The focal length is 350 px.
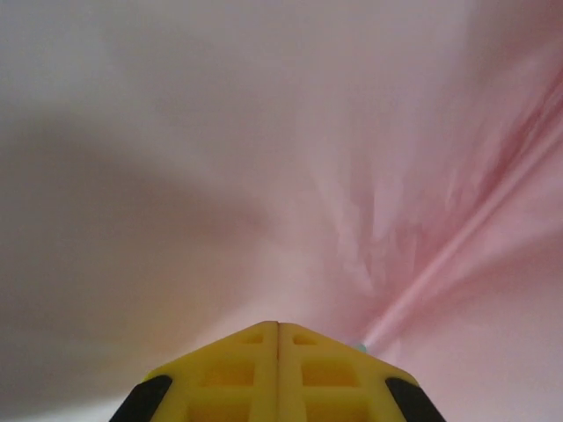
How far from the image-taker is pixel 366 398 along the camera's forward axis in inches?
2.30

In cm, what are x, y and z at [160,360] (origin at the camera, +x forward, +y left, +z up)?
(9.9, 3.3, -4.2)

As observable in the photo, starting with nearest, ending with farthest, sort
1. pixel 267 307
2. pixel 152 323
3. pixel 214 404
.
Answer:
pixel 214 404 → pixel 152 323 → pixel 267 307

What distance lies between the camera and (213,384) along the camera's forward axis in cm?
7.1

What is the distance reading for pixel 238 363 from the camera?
0.236 feet

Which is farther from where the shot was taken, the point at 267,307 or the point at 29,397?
the point at 267,307

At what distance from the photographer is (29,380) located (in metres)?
0.074

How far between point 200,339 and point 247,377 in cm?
3.7

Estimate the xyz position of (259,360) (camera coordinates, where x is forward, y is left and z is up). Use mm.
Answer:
(71, 3, -30)

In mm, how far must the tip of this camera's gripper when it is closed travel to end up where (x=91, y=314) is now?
47

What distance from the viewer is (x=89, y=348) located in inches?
3.13

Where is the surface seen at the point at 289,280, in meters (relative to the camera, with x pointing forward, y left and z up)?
(0.116, -0.005, -0.022)

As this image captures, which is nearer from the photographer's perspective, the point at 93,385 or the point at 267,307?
the point at 93,385

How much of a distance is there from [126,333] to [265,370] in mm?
38

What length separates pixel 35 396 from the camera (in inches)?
3.09

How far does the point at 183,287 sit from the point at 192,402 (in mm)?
32

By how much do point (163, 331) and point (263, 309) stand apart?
0.118 feet

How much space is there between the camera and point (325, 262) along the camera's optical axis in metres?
0.122

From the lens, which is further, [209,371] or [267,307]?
[267,307]

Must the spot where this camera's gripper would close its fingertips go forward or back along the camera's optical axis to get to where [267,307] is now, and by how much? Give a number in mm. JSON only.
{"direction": "forward", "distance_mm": 24}

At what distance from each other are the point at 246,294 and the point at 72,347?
0.047 metres

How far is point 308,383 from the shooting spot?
0.072m

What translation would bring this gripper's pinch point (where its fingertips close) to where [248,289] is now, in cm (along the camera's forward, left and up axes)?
(1.1, 0.9, 1.1)

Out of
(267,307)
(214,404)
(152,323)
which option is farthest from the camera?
(267,307)

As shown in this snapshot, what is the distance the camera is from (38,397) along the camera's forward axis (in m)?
0.079

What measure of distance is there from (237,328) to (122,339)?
0.130 feet
